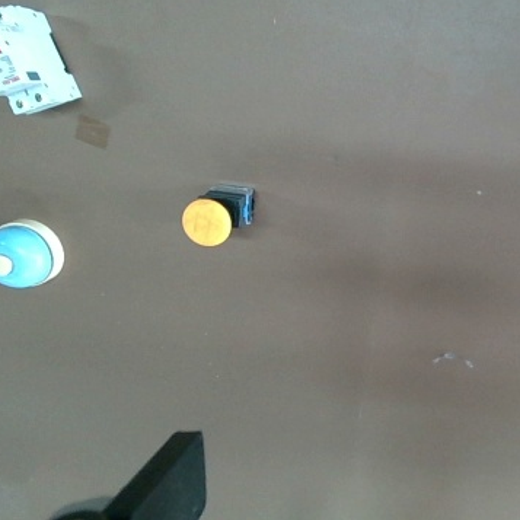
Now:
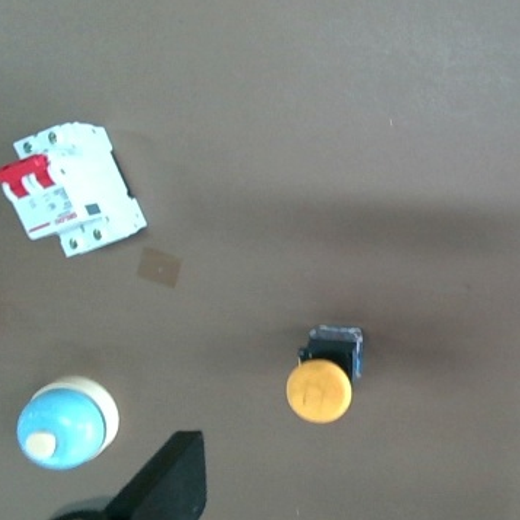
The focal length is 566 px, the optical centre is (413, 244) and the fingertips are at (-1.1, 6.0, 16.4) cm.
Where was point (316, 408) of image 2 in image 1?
[204, 235]
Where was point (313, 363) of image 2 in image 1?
[203, 200]
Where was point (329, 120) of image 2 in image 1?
[226, 17]
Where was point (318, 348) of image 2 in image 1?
[213, 196]
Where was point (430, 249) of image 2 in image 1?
[306, 127]
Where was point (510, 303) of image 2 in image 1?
[368, 173]
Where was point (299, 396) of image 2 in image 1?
[191, 225]
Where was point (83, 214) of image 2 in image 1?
[25, 79]
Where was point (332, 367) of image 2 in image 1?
[216, 204]
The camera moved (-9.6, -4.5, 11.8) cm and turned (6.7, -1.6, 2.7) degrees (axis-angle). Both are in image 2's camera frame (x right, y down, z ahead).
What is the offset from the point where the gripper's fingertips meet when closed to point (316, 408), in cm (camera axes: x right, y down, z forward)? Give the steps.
In image 1: (204, 235)
Lens distortion: small
Without the rotation = (204, 235) rotated by (-6.7, 1.6, -2.7) degrees = (222, 311)
Shift in y = 311 − 408 = -97 px
Pixels from centre = 311 − 244 = 67 px
Depth = (focal length × move down − pixels from centre × move ahead) / shift = (566 × (-4.5) − 67 × 11.8) / (-97) = (-2547 − 790.6) / (-97) = -3337.6 / (-97) = 34.4 cm
Right of the camera = (x − centre x) × depth / focal length = (316 − 413) × 34.4 / 566 = -5.9 cm
Down from the camera = (y − centre y) × depth / focal length = (408 − 244) × 34.4 / 566 = 10.0 cm
Offset = (right, down, depth) − fingertips = (-5.9, 10.0, 34.4) − (-1.1, 6.0, 16.4) = (-4.8, 4.0, 18.0) cm
Would the fingertips close on that exact spot? no
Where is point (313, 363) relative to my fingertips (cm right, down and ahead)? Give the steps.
In image 1: (203, 200)
Lens distortion: small
Without the rotation = (203, 200) rotated by (-6.7, 1.6, -2.7) degrees = (221, 276)
Shift in x = 221 − 313 = -92 px
Pixels from centre = 221 − 413 = -192 px
Depth = (focal length × move right − pixels from centre × move ahead) / shift = (566 × (-9.6) − (-192) × 11.8) / (-92) = (-5433.6 − (-2265.6)) / (-92) = -3168 / (-92) = 34.4 cm
Right of the camera = (x − centre x) × depth / focal length = (313 − 413) × 34.4 / 566 = -6.1 cm
Down from the camera = (y − centre y) × depth / focal length = (363 − 244) × 34.4 / 566 = 7.2 cm
Offset = (right, down, depth) − fingertips = (-6.1, 7.2, 34.4) − (-1.1, 6.0, 16.4) = (-5.0, 1.2, 18.0) cm
Would the fingertips close on that exact spot? no
